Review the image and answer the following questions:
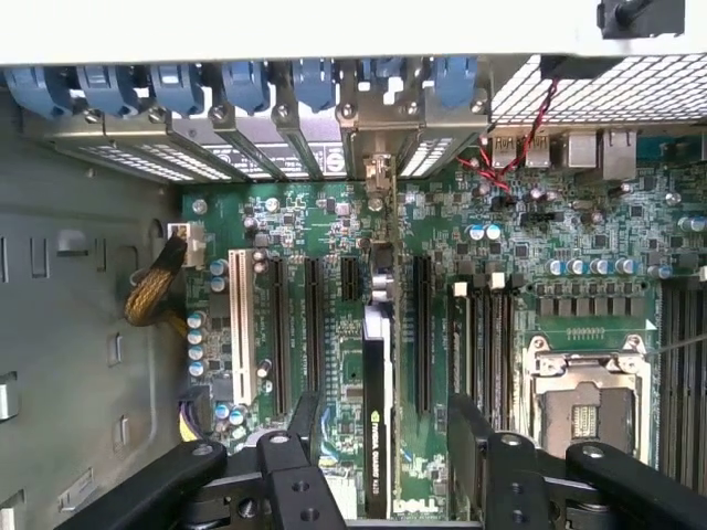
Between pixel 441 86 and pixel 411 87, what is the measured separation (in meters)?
0.013

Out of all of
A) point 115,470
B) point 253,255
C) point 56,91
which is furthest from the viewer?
point 253,255

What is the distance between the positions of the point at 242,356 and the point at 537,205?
183 mm

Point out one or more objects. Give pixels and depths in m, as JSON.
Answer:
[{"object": "motherboard", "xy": [485, 276], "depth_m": 0.233}]

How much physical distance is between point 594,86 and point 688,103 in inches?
2.29

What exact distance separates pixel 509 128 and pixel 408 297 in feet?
0.336

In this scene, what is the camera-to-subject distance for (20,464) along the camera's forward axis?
137mm

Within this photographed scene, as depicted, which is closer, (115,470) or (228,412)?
(115,470)

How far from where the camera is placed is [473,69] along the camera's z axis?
0.392 feet

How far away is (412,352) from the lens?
0.250m

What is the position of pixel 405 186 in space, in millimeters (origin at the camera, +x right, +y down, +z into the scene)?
(28, -46, 238)

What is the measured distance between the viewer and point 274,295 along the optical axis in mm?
244

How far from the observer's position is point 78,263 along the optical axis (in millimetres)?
168

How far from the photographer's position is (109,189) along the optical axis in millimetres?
188

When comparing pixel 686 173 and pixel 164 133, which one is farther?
pixel 686 173

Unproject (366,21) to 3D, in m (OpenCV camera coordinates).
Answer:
(0.003, -0.054, 0.093)

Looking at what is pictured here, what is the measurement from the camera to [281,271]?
24.2 cm

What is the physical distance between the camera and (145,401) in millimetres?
215
